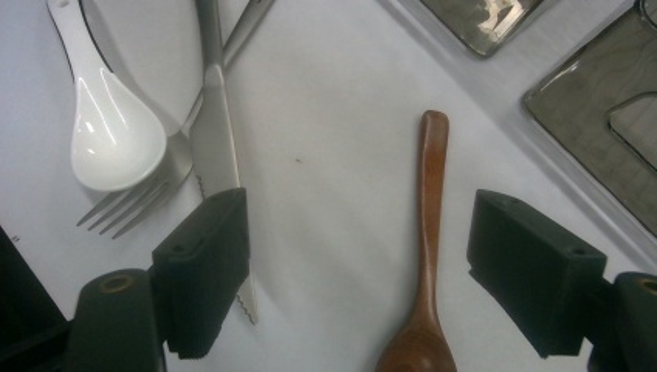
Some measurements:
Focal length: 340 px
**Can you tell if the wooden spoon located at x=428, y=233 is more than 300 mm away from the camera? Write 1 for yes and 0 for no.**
0

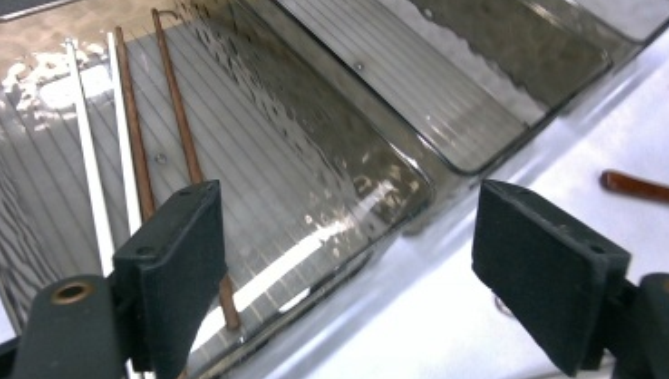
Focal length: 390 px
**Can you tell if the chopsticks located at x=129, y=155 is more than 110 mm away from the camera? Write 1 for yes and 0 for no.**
1

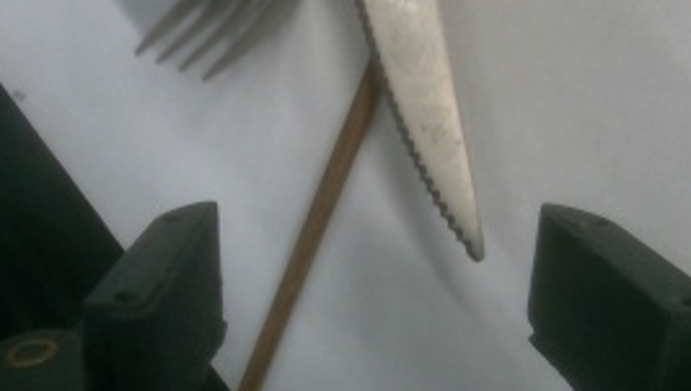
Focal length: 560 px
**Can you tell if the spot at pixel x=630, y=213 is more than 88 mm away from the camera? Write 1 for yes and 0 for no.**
1

